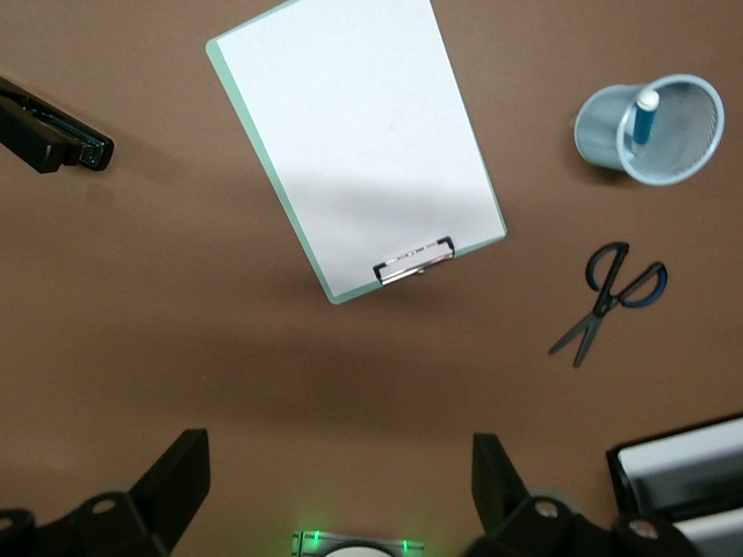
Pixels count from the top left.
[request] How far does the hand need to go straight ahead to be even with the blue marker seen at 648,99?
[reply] 0.214 m
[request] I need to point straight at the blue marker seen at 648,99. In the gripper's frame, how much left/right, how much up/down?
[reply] right by 0.233 m, then up by 0.182 m
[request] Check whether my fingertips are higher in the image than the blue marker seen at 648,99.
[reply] no
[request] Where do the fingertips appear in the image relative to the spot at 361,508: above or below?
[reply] above
